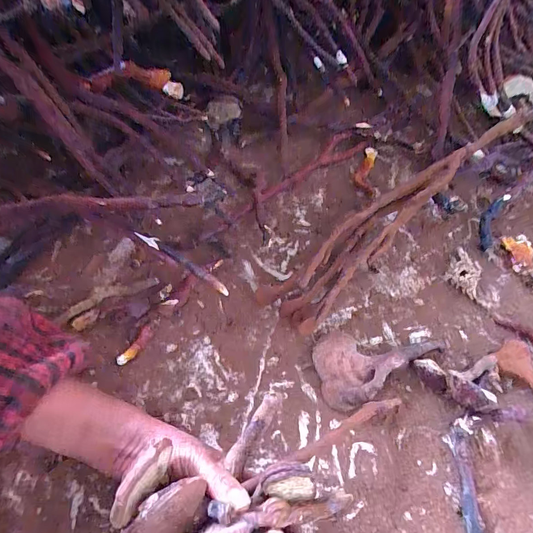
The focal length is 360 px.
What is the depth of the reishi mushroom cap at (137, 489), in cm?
24.7
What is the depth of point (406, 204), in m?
0.417
